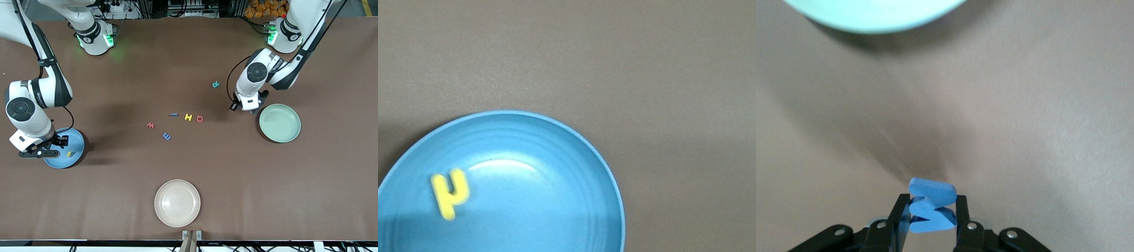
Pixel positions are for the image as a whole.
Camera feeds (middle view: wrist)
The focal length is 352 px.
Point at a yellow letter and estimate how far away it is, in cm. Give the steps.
Location: (450, 195)
Edges: (435, 199), (469, 189)
Size in pixels = sqrt((469 - 435)^2 + (199 - 189)^2) = 35 px
Actual size ≈ 2.5 cm
Distance from the camera = focal length * actual size / size in pixels = 352 * 2.5 / 35 = 25.1 cm
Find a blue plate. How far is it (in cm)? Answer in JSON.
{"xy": [531, 220], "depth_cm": 28.5}
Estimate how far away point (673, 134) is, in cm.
32.2
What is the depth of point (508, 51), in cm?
27.5
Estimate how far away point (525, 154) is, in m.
0.28
